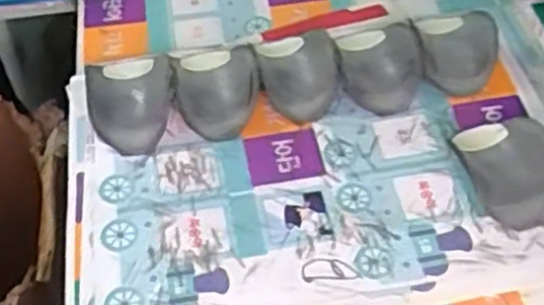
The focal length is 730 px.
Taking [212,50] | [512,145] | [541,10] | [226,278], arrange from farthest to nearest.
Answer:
[541,10]
[212,50]
[512,145]
[226,278]

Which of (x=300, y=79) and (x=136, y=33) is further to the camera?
(x=136, y=33)

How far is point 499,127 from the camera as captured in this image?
887 mm

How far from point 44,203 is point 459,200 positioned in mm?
596

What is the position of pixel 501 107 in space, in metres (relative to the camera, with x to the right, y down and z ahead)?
(0.294, -0.058, 0.935)

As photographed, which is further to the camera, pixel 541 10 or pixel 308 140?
pixel 541 10

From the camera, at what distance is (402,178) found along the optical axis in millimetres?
854

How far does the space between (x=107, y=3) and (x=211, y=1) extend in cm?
15.9

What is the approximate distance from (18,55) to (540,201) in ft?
5.018

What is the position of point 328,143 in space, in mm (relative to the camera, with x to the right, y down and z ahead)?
(69, -11, 892)

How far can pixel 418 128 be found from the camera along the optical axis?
2.993 feet

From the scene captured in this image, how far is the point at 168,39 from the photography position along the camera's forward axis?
1.055 m

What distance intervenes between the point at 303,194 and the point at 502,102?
30.1 centimetres

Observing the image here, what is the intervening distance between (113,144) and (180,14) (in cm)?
29.3

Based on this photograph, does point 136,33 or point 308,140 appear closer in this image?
point 308,140

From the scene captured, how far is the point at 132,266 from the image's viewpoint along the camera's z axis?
0.782 m

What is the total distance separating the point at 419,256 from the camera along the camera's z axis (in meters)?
0.788

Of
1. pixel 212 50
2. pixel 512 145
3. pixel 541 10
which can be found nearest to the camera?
pixel 512 145

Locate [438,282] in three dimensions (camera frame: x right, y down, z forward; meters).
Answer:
(0.176, 0.137, 0.769)

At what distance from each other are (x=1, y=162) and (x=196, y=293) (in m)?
0.806

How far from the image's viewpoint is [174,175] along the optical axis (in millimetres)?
867

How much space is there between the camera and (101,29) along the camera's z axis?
3.453 ft

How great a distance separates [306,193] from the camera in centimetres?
84.3
